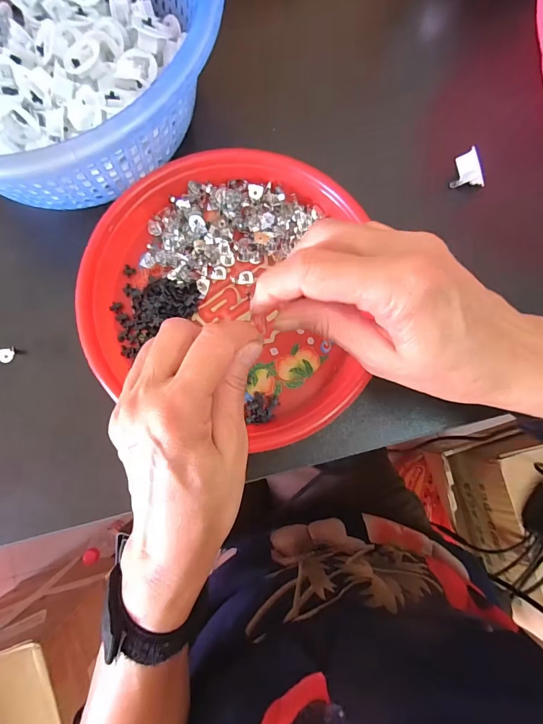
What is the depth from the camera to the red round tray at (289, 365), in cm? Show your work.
Edges: (251, 149), (251, 453)
Physical span across the view ≈ 24.8 cm
Apparent span = 453 − 149 = 304 px
Focal length ≈ 370 px
Depth = focal length × physical span ÷ apparent span = 370 × 24.8 ÷ 304 = 30.2 cm
